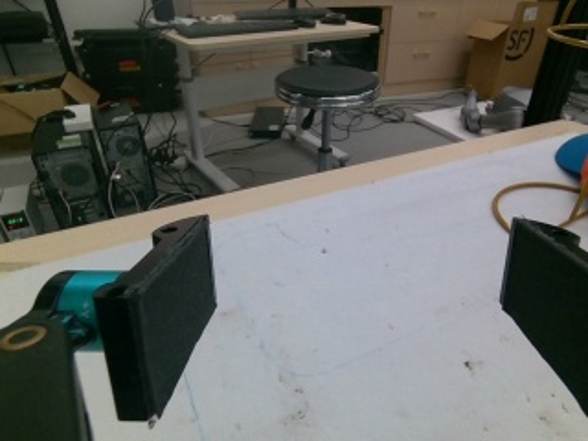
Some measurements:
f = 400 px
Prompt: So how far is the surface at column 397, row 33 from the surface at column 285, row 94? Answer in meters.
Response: About 1.99 m, straight-line.

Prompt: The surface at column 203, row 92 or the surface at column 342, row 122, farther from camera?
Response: The surface at column 342, row 122 is farther.

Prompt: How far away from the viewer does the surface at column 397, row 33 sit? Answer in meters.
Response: Depth: 2.73 m.

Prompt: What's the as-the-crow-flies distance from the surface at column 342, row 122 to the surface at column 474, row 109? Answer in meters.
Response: It's about 0.79 m.

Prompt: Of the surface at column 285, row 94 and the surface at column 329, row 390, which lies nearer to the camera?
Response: The surface at column 329, row 390 is closer.

